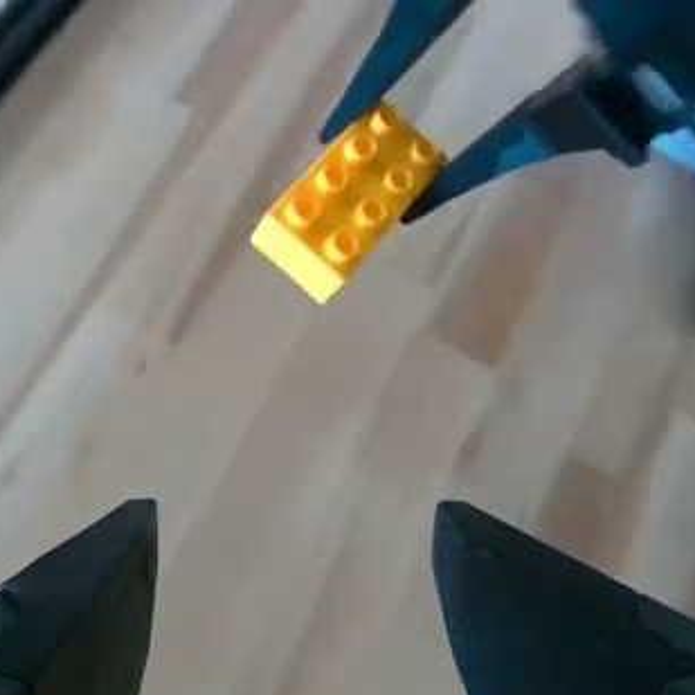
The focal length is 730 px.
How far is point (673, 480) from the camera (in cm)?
34.0
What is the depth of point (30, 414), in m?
0.311
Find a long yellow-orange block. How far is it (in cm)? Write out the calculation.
Location: (334, 214)
Edge pixels: (285, 270), (413, 128)
Apparent size = sqrt((413 - 285)**2 + (270 - 128)**2) = 191 px
Physical size ~ 6.0 cm
Distance from the camera = focal length * physical size / apparent size = 730 * 6.0 / 191 = 22.9 cm
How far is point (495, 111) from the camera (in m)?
0.391
